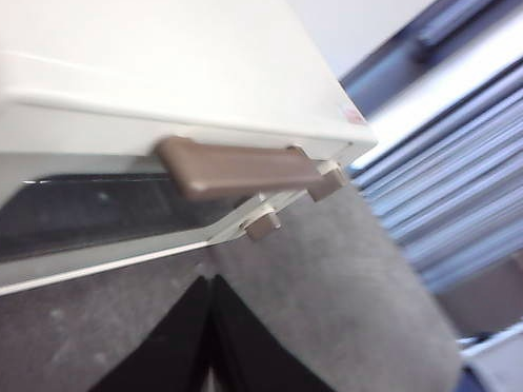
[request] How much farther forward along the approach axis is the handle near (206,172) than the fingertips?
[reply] about 83 millimeters
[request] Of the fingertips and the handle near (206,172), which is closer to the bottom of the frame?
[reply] the fingertips
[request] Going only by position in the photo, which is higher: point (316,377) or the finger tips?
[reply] the finger tips
